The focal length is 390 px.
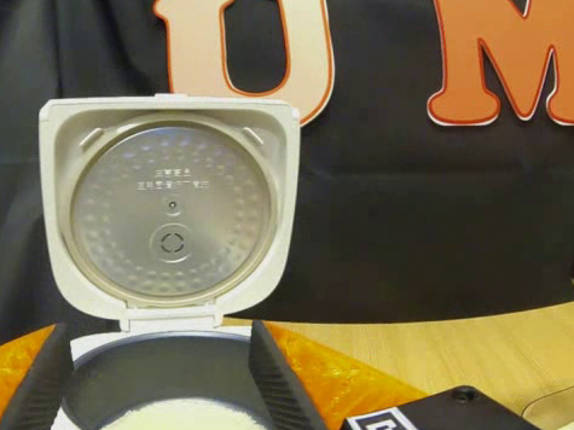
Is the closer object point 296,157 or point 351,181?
point 296,157

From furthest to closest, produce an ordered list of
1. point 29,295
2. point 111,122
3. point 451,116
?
point 29,295 → point 451,116 → point 111,122

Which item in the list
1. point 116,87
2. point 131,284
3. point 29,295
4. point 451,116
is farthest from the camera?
point 116,87

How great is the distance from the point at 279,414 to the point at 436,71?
55.2 cm

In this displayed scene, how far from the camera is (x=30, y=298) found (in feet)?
2.06

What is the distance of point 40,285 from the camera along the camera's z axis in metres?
0.65

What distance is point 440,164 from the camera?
577 millimetres

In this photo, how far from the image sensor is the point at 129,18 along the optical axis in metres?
0.67

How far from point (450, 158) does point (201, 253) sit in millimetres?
416

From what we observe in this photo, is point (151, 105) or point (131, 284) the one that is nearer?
point (151, 105)

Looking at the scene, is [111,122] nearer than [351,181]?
Yes

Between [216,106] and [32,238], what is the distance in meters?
0.56

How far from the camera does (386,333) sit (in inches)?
26.39

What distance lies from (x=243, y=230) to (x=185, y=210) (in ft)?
0.21

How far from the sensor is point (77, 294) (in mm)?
343

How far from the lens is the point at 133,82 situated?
71.7 cm

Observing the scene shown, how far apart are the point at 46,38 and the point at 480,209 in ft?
3.22

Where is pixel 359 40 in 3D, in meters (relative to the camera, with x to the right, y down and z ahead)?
(0.128, -0.285, 0.528)

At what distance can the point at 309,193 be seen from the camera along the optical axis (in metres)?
0.62

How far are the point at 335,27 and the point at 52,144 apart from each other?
45.7 cm

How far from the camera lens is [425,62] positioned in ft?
1.69

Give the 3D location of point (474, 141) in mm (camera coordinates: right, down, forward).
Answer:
(303, -110, 551)

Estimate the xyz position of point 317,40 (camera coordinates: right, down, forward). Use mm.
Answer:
(63, -294, 541)
